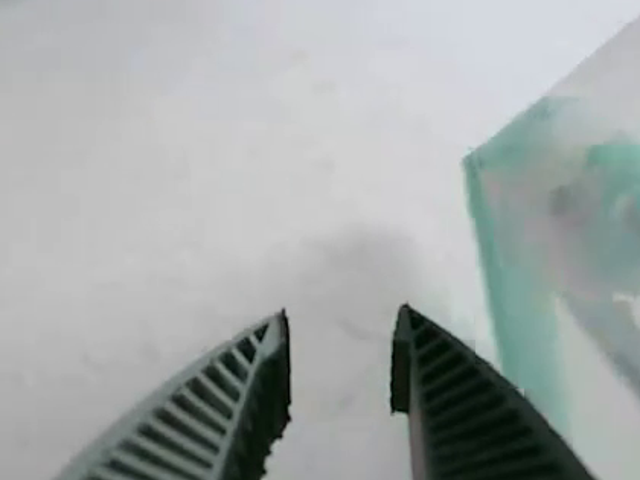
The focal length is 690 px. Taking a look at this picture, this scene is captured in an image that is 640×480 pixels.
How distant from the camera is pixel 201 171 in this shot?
1.016ft

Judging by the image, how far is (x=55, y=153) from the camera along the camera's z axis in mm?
308

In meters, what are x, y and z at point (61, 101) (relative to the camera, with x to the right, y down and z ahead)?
(-0.123, -0.066, 0.328)

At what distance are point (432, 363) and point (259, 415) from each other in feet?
0.09

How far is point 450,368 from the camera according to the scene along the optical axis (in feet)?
0.36

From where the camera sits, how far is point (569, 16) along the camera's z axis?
408mm

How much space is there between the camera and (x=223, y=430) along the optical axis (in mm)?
100

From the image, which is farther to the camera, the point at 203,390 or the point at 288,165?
the point at 288,165

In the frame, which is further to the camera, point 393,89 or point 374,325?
point 393,89

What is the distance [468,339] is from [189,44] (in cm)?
21.1

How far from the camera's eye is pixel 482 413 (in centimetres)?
9.6

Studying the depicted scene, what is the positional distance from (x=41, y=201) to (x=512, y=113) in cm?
23.0

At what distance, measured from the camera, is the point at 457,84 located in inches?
14.22

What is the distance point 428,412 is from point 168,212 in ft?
0.71

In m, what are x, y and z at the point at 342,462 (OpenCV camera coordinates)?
(0.007, 0.075, 0.237)

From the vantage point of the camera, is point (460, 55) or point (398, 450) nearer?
point (398, 450)

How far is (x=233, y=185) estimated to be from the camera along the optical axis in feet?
1.00

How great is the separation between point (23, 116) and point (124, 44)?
67 mm

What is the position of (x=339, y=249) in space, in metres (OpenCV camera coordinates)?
(0.008, 0.004, 0.290)

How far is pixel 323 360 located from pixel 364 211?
7.5 centimetres

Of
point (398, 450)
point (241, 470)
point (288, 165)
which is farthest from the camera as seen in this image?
point (288, 165)

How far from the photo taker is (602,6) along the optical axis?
418 mm

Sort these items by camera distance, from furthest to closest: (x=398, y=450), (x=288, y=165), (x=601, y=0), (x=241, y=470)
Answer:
(x=601, y=0) > (x=288, y=165) > (x=398, y=450) > (x=241, y=470)
